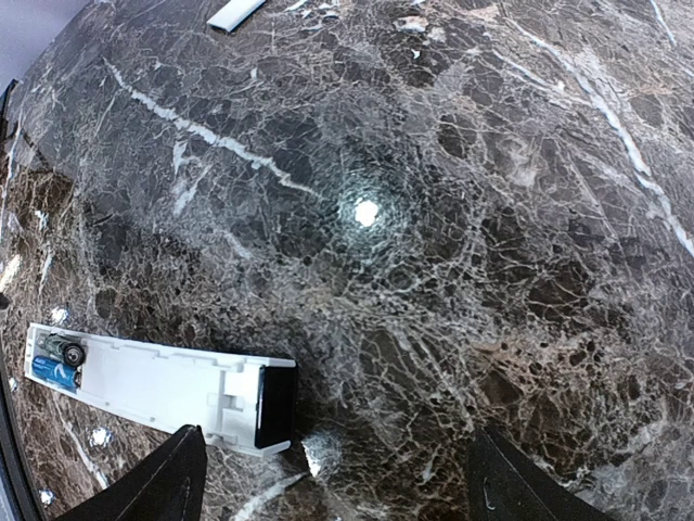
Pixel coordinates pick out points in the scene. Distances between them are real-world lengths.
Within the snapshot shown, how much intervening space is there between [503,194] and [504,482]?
8.8cm

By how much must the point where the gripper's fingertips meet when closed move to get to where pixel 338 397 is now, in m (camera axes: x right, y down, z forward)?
(0.000, -0.008, 0.020)

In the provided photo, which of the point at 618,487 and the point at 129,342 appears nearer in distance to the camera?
the point at 618,487

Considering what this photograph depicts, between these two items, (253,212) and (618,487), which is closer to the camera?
(618,487)

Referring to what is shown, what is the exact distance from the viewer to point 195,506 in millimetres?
82

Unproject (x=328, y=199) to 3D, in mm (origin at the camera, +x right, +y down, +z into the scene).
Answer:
(-3, -23, 135)

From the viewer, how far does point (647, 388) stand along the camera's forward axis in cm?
8.3

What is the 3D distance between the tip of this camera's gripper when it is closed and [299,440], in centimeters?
2.5

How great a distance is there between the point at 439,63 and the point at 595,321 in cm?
11.6

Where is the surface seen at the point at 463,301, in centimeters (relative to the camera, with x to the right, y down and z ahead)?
(3.9, 1.2, 11.0)

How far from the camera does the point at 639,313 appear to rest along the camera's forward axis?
0.295ft

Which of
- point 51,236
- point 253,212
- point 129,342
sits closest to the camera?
point 129,342

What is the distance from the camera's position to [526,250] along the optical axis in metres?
0.108

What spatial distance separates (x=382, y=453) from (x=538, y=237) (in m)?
0.084

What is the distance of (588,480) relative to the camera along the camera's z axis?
0.267ft

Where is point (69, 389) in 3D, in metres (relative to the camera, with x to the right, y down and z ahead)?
(-0.114, 0.054, 0.124)

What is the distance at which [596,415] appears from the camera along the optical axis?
87mm

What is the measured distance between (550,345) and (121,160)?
0.226m

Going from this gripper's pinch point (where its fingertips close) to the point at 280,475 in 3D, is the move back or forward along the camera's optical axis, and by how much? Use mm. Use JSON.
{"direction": "forward", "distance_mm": 18}

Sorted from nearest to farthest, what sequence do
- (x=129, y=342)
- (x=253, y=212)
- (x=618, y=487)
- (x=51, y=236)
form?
(x=618, y=487) < (x=129, y=342) < (x=253, y=212) < (x=51, y=236)

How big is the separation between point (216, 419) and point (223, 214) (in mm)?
83

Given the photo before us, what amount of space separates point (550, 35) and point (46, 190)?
329 mm

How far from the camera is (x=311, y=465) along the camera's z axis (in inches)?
4.32

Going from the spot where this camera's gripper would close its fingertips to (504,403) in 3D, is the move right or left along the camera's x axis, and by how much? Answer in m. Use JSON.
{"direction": "right", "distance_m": 0.050}

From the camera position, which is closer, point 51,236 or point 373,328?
point 373,328

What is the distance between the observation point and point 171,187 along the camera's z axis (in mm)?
164

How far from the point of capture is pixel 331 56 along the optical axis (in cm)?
15.7
